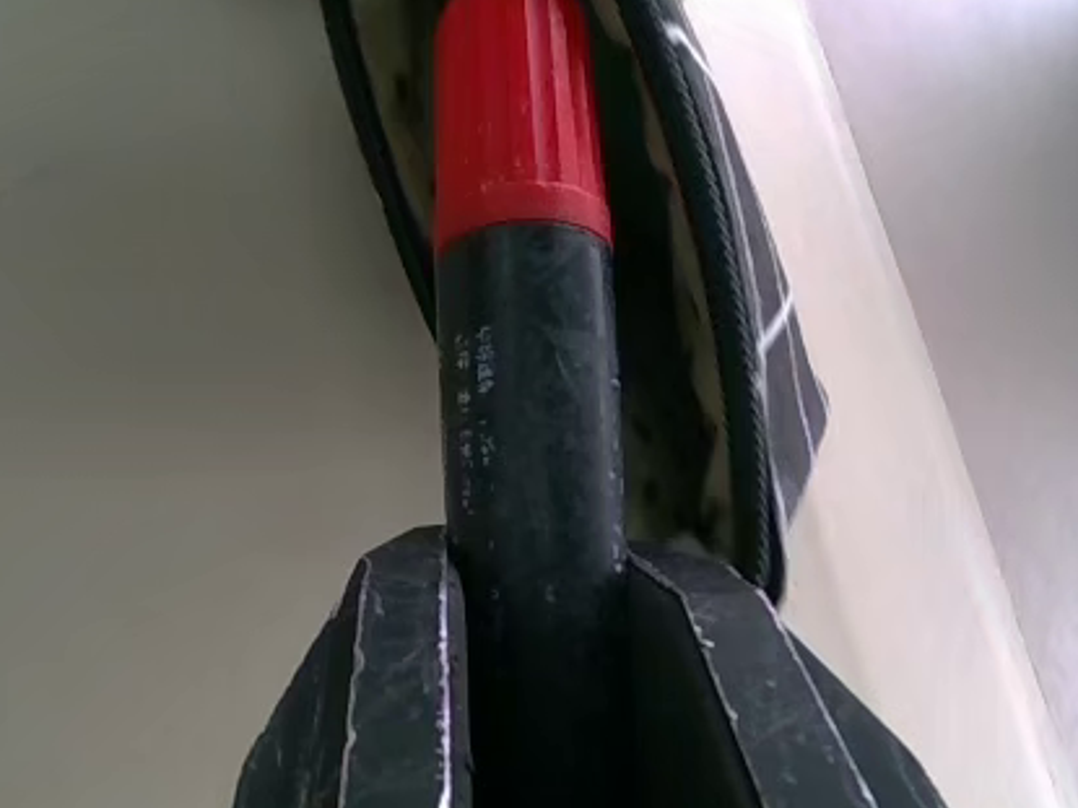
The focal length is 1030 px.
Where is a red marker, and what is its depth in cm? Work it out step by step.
Position in the image: (523, 300)
Opposite edges: (448, 516), (622, 507)
Size in the image = sqrt((622 - 448)**2 + (516 - 507)**2) = 174 px
True size ~ 1.5 cm
Depth = focal length * true size / size in the image = 1030 * 1.5 / 174 = 8.9 cm
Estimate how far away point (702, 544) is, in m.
0.109
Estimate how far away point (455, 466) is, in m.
0.093
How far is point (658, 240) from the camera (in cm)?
10.9
